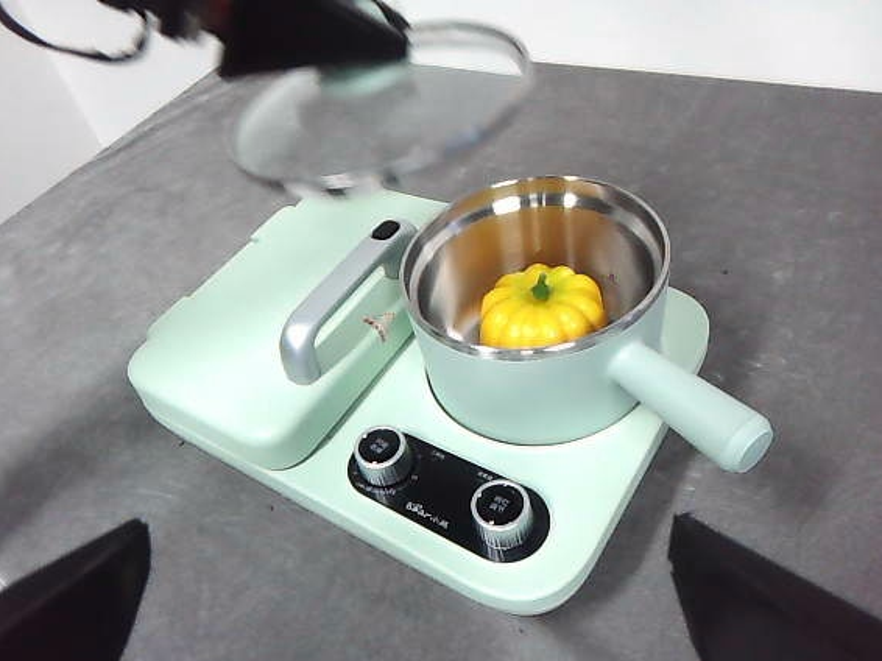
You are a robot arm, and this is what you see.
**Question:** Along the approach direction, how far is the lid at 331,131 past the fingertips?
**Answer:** 26.3 centimeters.

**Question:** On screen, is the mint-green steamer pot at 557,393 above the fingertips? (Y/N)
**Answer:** Y.

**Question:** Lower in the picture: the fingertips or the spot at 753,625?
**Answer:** The spot at 753,625.

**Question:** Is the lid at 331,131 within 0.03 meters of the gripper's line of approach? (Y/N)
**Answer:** N.

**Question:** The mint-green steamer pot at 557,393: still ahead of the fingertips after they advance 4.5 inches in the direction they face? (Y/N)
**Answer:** Y.

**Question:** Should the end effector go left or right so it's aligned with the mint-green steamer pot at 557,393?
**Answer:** Right.

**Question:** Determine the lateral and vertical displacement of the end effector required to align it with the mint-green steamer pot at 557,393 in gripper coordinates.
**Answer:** 8.2 centimeters right; 8.0 centimeters down.

